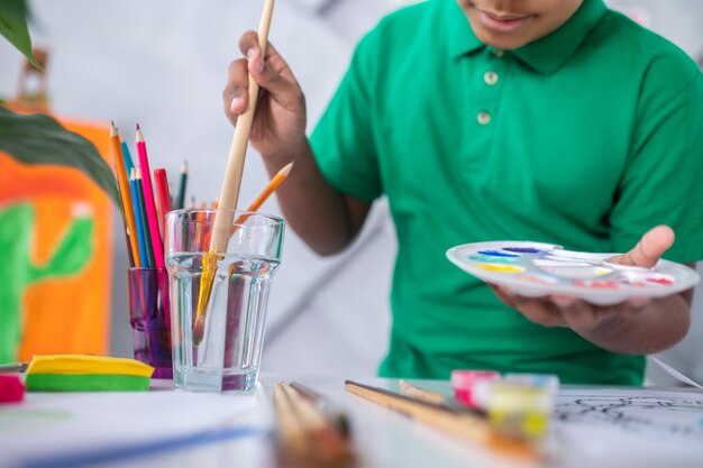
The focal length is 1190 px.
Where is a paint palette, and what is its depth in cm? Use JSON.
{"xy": [568, 272], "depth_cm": 78.5}
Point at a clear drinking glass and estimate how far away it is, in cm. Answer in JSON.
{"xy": [228, 302], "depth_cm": 80.8}
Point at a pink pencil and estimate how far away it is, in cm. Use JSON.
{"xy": [154, 229], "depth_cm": 86.8}
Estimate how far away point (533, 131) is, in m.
1.091
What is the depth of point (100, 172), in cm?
82.3
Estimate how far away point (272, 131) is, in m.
0.994
